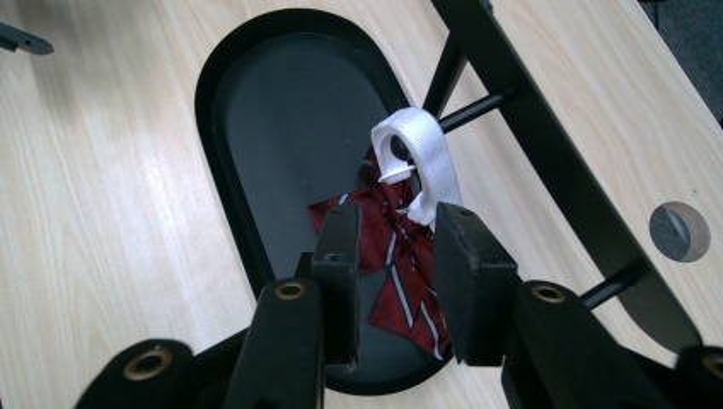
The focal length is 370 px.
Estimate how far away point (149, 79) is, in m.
0.314
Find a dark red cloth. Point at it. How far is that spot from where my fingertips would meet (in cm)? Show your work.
Where the fingertips would meet: pixel (390, 225), depth: about 11.2 cm
Dark red cloth: pixel (394, 241), depth: about 27.9 cm
Forward = object depth - fingertip depth = 27.9 - 11.2 = 16.7 cm
Right of the fingertips: about 1.7 cm
Down from the fingertips: about 2.1 cm
Total distance = sqrt(forward^2 + right^2 + down^2) = sqrt(16.7^2 + 1.7^2 + 2.1^2) = 16.9 cm
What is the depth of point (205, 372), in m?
0.061
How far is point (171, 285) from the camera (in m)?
0.279
